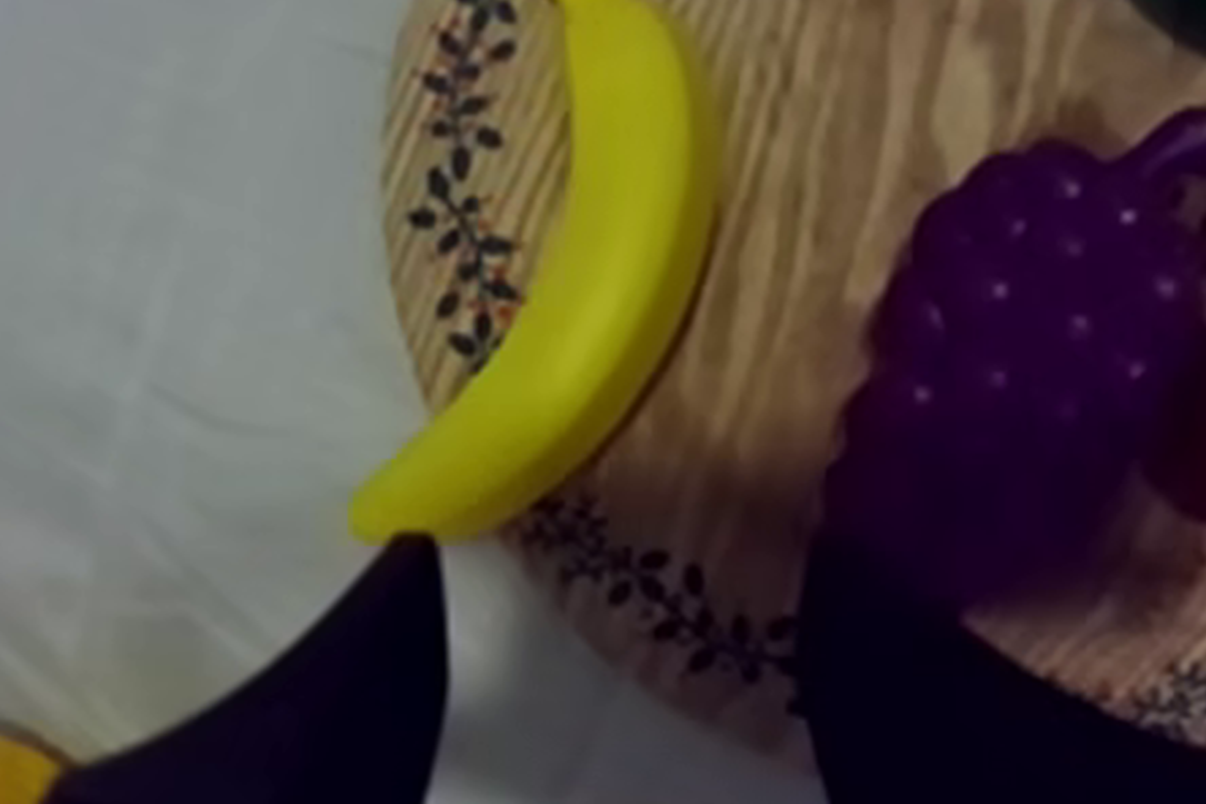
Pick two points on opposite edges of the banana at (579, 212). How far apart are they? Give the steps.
Real size ≈ 13.2 cm
Opposite edges: (484, 529), (643, 4)
Apparent size = √((643 − 484)² + (529 − 4)²) = 549 px
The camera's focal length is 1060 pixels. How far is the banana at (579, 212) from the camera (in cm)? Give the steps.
Distance = focal length × real size ÷ apparent size = 1060 × 13.2 ÷ 549 = 25.5 cm
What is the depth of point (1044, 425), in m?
0.198
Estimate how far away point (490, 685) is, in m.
0.288
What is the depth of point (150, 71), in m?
0.327
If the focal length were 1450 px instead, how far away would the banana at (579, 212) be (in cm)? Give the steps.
Distance = focal length × real size ÷ apparent size = 1450 × 13.2 ÷ 549 = 34.9 cm
